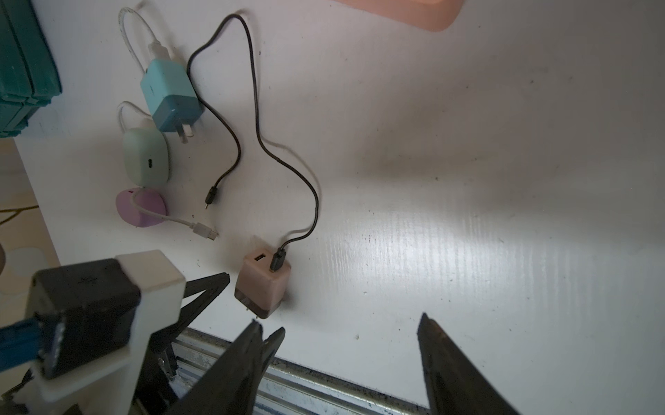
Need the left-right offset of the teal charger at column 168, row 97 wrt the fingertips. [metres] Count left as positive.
+0.147
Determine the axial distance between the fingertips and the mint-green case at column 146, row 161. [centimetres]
17.1
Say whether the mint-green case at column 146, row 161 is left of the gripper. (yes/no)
Yes
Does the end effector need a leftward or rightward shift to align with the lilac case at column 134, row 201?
left
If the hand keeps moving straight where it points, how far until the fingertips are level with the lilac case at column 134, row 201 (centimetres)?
16.9
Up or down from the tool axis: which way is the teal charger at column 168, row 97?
up
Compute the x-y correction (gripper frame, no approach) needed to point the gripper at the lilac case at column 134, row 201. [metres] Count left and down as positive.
+0.231, +0.027
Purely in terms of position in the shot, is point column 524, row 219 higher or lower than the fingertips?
Higher
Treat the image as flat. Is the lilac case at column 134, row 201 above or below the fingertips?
Above
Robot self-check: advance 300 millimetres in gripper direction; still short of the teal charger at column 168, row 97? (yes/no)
No
